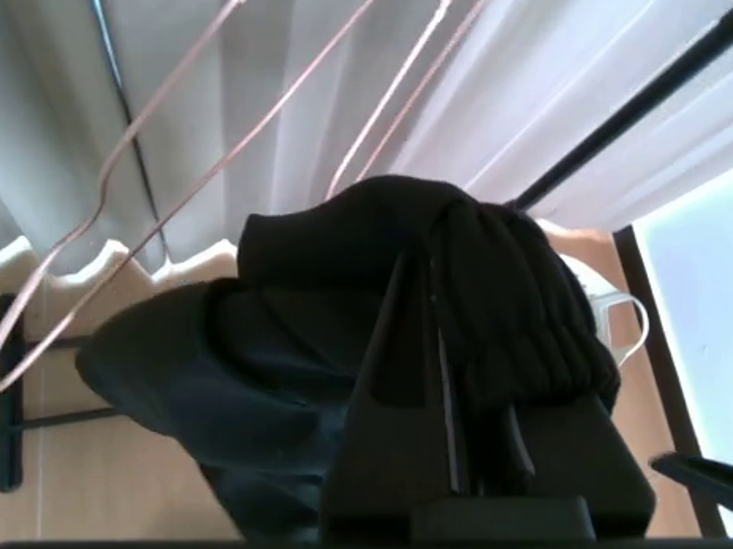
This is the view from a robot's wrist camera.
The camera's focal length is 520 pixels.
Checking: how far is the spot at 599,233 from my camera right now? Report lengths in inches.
I'd say 68 in.
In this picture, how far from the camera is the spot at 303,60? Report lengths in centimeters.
The spot at 303,60 sits about 74 cm away.
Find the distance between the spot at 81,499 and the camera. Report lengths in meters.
Around 1.12 m.
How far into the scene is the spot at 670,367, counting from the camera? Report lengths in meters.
1.55 m.
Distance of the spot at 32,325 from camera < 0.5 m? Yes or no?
No
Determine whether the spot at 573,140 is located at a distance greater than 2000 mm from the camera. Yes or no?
No
